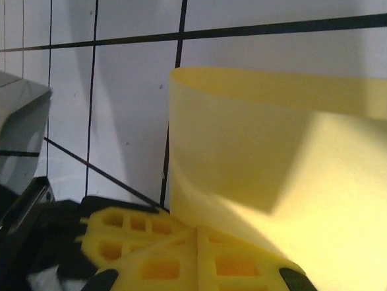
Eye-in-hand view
The range from the camera to the spot at pixel (103, 279) is 2.4 inches.
The estimated depth of the spot at pixel (49, 58) from the camera is 10.8 inches.
The spot at pixel (188, 25) has a depth from the camera of 5.4 inches.
The estimated depth of the spot at pixel (38, 281) from the camera is 3.7 inches.
Comparing the spot at pixel (120, 188) with the spot at pixel (61, 55), the object at greater depth is the spot at pixel (61, 55).
